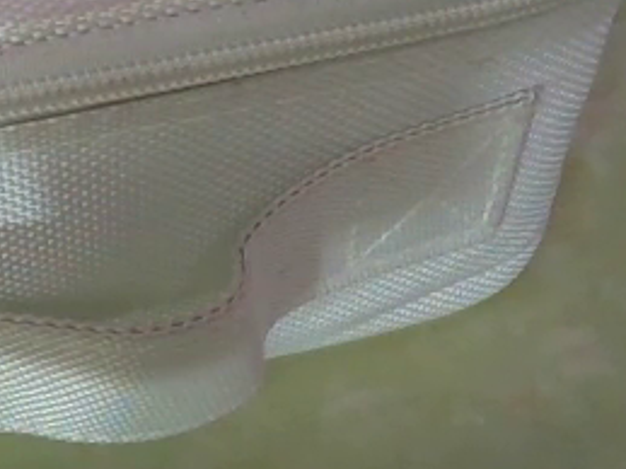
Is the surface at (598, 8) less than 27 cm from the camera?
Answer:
Yes.
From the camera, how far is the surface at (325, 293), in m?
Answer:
0.173 m.
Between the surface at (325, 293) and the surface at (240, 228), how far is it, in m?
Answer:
0.030 m.
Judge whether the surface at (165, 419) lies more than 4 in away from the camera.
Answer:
Yes.
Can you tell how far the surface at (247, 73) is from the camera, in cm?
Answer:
12.8 cm.
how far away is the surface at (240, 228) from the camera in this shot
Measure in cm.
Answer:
14.9 cm.
